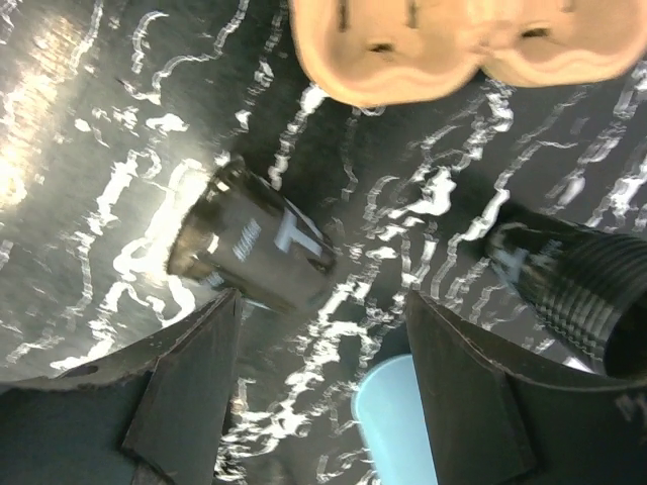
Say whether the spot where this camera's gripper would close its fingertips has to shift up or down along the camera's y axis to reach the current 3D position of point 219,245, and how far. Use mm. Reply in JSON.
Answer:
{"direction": "up", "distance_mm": 20}

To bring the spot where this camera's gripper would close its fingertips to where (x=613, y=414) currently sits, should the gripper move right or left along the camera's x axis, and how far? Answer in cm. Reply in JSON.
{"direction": "right", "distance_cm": 3.5}

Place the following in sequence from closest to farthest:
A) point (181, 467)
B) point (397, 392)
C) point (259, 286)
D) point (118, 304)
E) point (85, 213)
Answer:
point (181, 467), point (259, 286), point (85, 213), point (118, 304), point (397, 392)

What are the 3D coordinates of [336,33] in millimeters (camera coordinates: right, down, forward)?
(5, -120, 222)

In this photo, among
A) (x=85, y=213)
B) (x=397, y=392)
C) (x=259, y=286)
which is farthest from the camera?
(x=397, y=392)

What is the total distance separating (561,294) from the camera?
0.842ft

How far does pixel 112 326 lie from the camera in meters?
0.311

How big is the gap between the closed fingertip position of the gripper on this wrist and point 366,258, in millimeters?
186

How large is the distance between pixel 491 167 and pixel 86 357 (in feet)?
1.193

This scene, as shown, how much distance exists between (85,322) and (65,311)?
0.054 ft

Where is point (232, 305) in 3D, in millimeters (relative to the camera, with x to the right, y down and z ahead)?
(-32, 20, 135)

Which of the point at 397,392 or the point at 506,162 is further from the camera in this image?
the point at 397,392

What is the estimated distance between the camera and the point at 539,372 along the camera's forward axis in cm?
7.2

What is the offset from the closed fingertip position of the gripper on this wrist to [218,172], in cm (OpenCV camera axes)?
(-7.4, -7.1, 12.7)

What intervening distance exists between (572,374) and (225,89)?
0.841ft

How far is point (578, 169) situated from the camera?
0.340 meters

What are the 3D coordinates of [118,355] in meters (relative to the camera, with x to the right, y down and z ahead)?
(-0.045, 0.024, 0.085)

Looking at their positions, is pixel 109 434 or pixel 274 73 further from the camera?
pixel 274 73

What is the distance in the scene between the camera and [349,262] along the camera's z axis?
331 mm

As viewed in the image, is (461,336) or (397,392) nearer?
(461,336)

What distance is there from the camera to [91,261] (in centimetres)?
28.8

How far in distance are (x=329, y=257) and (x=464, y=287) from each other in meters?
0.151

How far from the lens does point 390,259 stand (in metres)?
0.337

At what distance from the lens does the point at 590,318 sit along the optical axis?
0.233 metres

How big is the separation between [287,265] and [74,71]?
0.178 m

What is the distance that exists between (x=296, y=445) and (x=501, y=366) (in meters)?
0.373

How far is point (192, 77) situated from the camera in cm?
25.6
